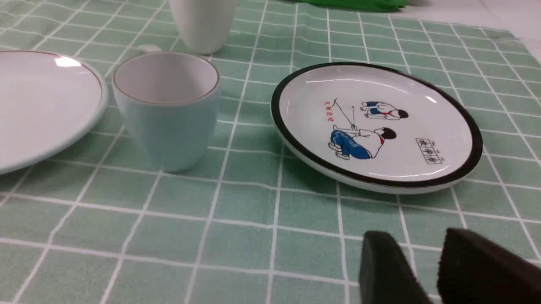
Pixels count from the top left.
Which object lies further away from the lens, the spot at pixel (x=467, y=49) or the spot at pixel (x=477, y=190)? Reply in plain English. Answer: When the spot at pixel (x=467, y=49) and the spot at pixel (x=477, y=190) are compared by camera distance, the farther is the spot at pixel (x=467, y=49).
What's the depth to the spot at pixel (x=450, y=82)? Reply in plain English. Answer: In this image, the depth of the spot at pixel (x=450, y=82) is roughly 46.9 centimetres.
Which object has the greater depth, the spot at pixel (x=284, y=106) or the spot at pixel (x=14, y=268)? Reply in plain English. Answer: Of the spot at pixel (x=284, y=106) and the spot at pixel (x=14, y=268), the more remote from the camera is the spot at pixel (x=284, y=106).
